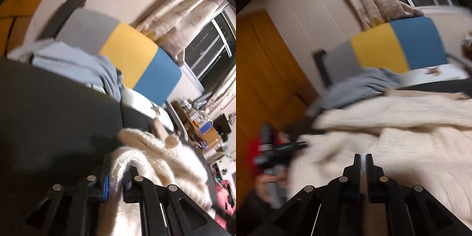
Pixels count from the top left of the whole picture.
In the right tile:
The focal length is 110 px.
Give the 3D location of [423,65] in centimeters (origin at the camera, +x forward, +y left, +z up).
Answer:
(67.2, -51.9, 42.2)

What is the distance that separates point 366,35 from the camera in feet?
2.43

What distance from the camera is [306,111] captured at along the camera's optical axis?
4.414 feet

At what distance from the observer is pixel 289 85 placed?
1187 mm

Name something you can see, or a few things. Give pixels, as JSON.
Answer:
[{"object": "cream knit sweater", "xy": [416, 145]}, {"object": "orange wooden wall", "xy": [253, 82]}]

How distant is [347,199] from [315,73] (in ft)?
5.12

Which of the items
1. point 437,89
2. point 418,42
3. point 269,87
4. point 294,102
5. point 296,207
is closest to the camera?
point 296,207

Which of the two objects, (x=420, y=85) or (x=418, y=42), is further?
(x=418, y=42)

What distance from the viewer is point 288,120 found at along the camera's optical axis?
1127 millimetres

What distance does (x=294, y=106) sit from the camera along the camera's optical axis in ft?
3.98

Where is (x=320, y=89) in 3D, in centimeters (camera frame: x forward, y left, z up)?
(153.7, 48.1, 41.7)

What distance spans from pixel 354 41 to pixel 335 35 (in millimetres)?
371

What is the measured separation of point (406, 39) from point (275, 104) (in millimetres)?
1392

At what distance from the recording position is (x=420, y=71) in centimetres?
57.1

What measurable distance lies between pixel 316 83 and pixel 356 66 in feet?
2.62

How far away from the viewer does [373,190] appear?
0.07 meters

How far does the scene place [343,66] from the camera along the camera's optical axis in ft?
3.20

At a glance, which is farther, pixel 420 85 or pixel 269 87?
pixel 269 87
